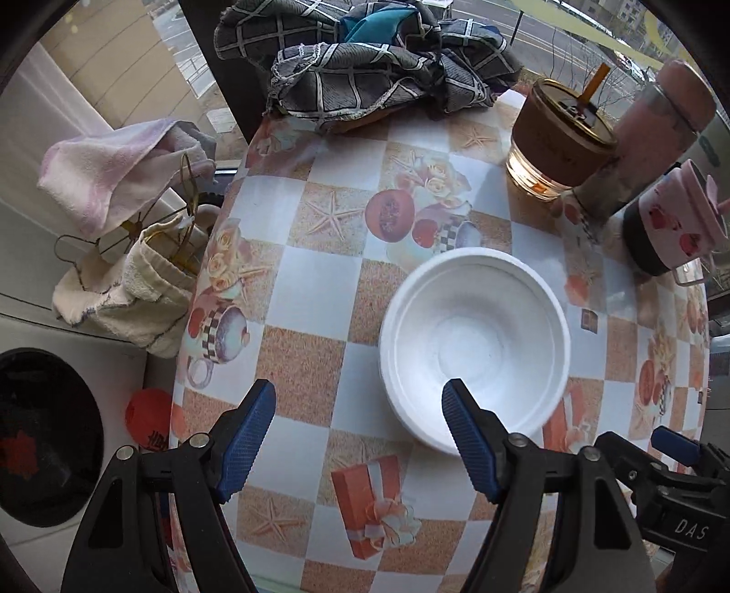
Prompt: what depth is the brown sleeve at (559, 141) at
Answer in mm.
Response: 141

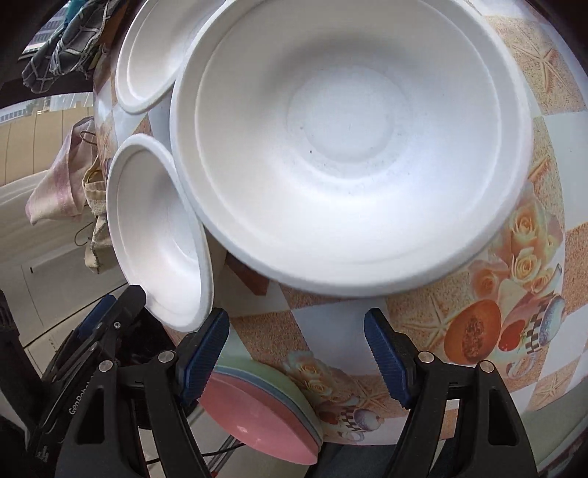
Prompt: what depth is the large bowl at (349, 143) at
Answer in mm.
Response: 88

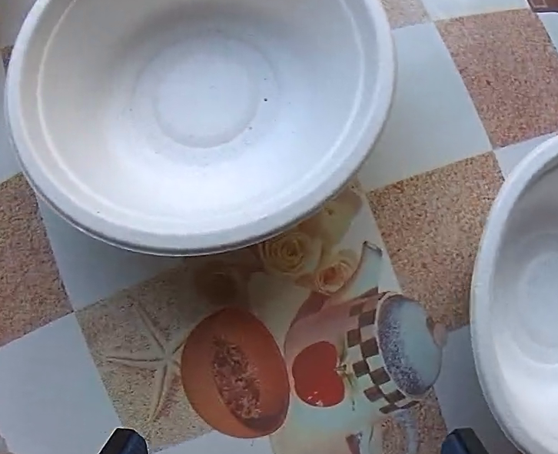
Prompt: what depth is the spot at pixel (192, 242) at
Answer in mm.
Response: 134

